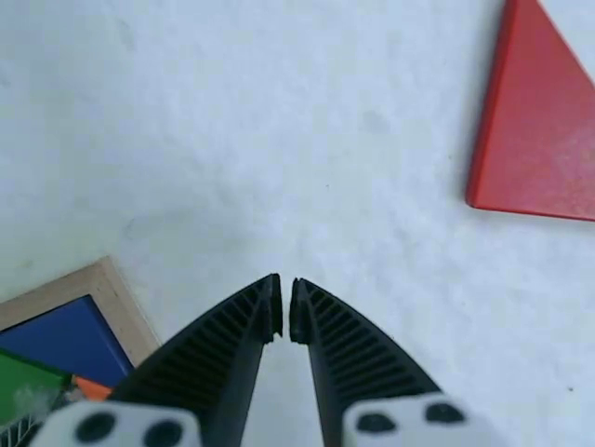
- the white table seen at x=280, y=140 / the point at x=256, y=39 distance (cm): 3.2
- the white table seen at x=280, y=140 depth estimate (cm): 14.0
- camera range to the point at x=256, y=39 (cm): 13.2
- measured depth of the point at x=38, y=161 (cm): 15.5
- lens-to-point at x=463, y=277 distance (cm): 14.6
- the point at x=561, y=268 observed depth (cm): 14.0
